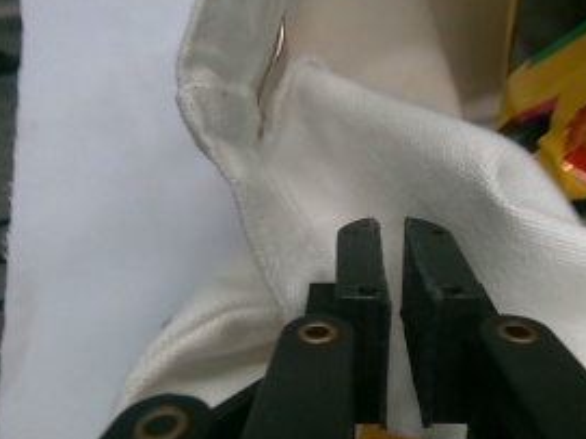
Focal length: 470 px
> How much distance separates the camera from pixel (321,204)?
4.2 inches
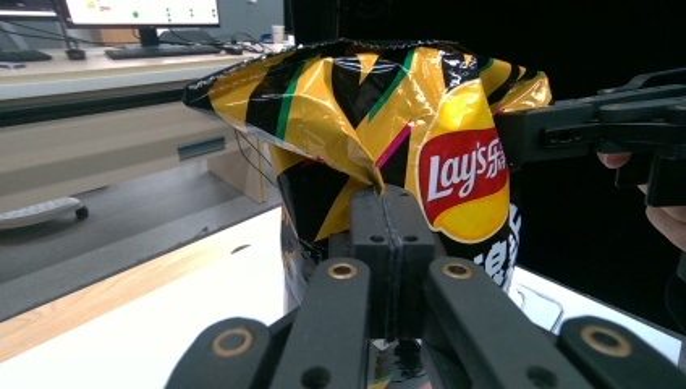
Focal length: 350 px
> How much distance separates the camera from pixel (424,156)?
5.0 inches
